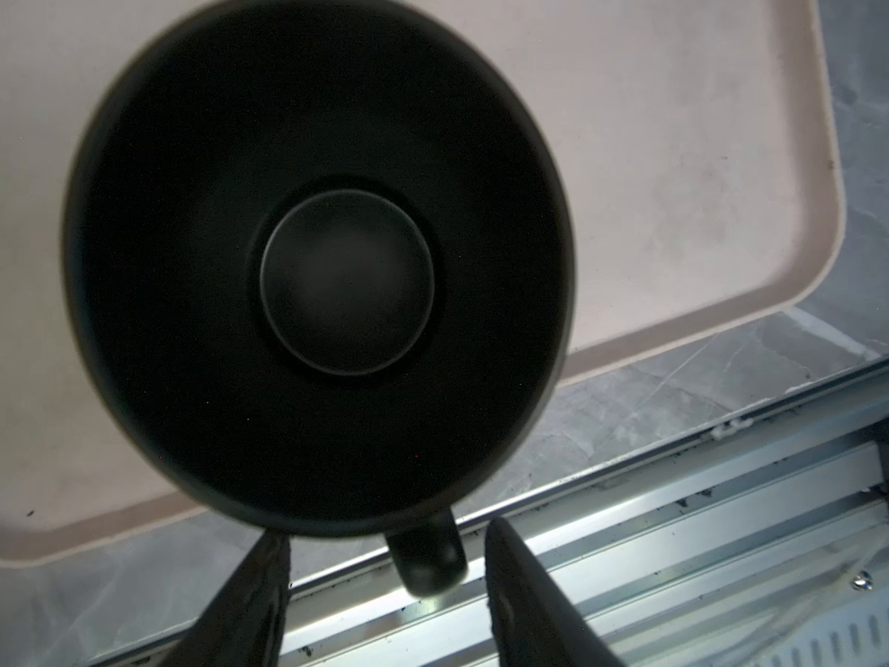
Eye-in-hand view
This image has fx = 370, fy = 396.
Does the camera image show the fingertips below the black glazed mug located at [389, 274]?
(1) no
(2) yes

(2)

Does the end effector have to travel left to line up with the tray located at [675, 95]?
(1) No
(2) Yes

(1)

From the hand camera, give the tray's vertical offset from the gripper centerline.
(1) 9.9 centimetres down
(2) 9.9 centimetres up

(2)

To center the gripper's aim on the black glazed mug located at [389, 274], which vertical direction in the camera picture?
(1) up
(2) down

(1)

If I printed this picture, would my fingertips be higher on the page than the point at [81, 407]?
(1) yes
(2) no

(2)

